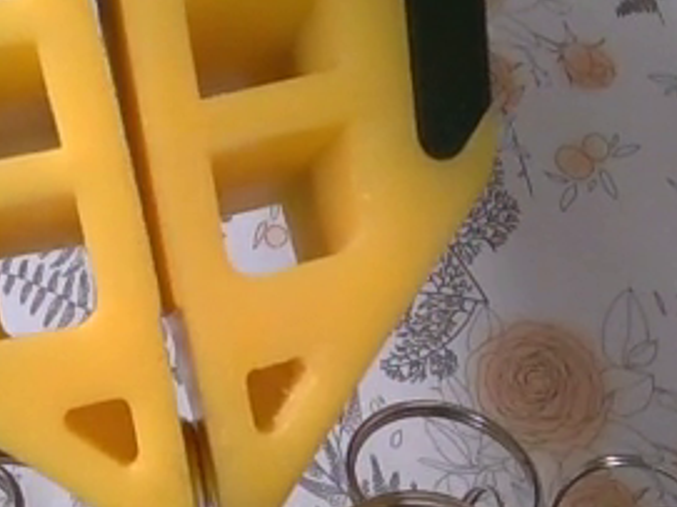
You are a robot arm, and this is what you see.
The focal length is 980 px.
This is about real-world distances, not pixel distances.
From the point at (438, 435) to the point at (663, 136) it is 0.131 meters.
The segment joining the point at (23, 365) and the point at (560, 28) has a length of 0.312 meters.
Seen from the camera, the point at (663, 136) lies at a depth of 0.342 meters.
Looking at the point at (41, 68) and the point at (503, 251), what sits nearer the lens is the point at (41, 68).
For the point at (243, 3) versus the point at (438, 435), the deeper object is the point at (438, 435).
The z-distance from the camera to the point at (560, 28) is 0.354 meters.
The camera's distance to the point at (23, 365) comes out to 0.071 meters.
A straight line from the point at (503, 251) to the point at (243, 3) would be 0.252 meters long.
